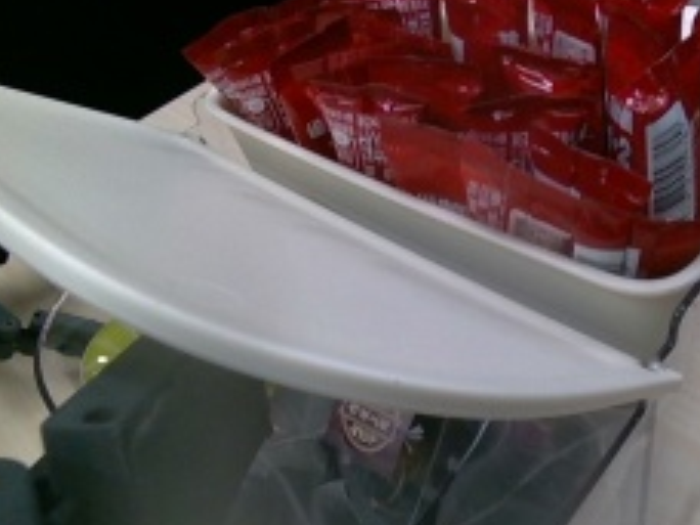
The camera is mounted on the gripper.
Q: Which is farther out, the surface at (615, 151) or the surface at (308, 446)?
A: the surface at (308, 446)
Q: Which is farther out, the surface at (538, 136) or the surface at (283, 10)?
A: the surface at (283, 10)
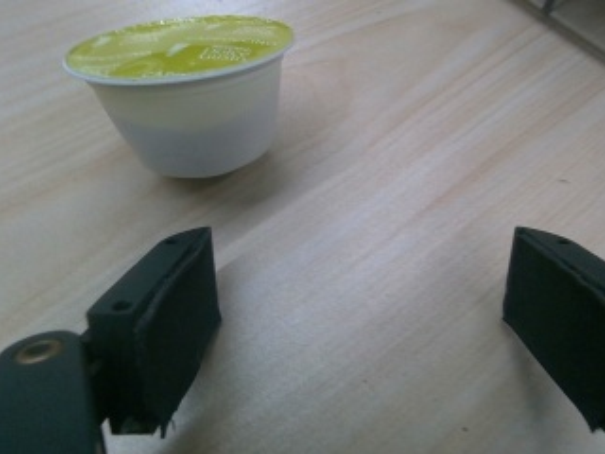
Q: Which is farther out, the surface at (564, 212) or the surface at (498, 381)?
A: the surface at (564, 212)
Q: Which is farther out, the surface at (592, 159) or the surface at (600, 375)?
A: the surface at (592, 159)
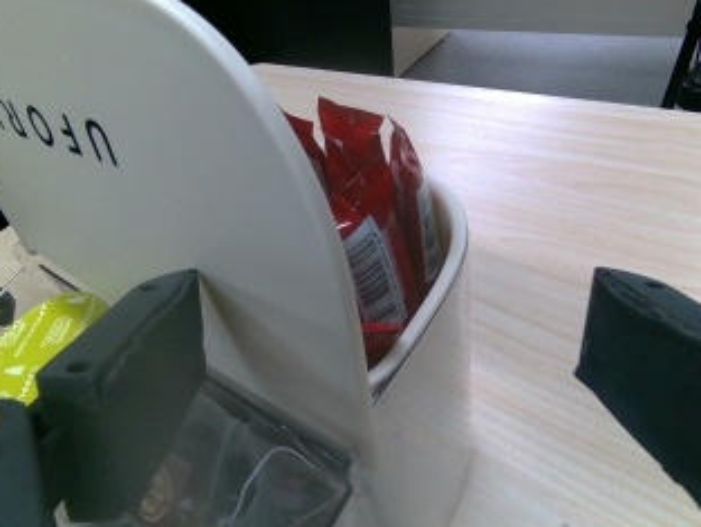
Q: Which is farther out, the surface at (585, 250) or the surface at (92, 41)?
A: the surface at (585, 250)
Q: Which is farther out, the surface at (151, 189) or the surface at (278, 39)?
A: the surface at (278, 39)
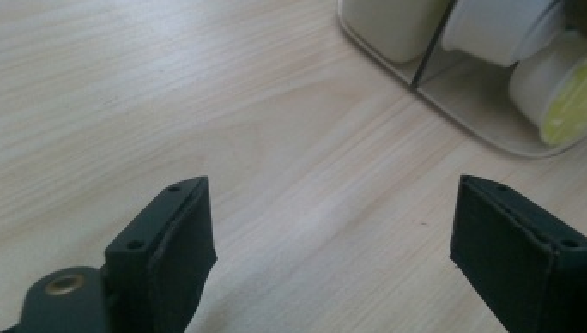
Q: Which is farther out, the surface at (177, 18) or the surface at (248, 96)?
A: the surface at (177, 18)
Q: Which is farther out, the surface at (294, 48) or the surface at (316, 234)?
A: the surface at (294, 48)
